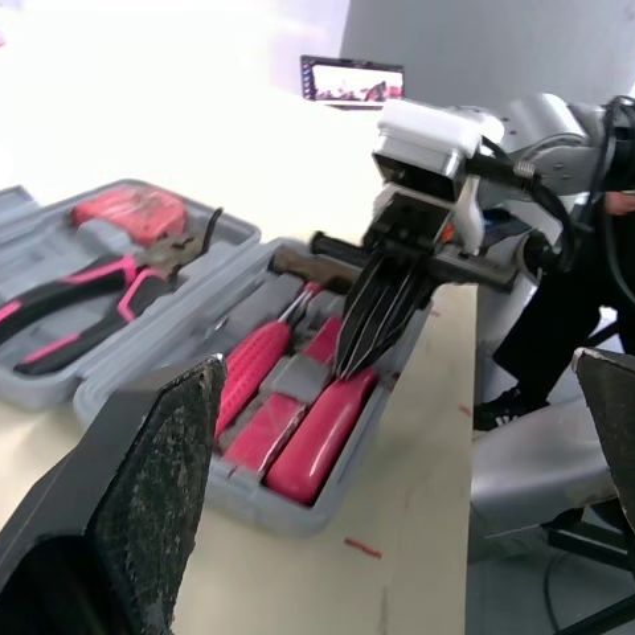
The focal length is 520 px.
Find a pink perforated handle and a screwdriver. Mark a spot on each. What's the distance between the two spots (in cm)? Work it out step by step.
Pink perforated handle: pixel (303, 466), depth ≈ 20.7 cm
Screwdriver: pixel (250, 363), depth ≈ 24.8 cm
Offset across the image ≈ 4.8 cm
Depth offset = 24.8 - 20.7 = 4.1 cm
Distance = sqrt(offset across the image^2 + depth offset^2) = sqrt(4.8^2 + 4.1^2) = 6.3 cm
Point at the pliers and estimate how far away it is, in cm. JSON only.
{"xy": [144, 277], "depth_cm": 28.3}
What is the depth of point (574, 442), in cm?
38.0
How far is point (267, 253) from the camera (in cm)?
33.4
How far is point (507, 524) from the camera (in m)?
0.425
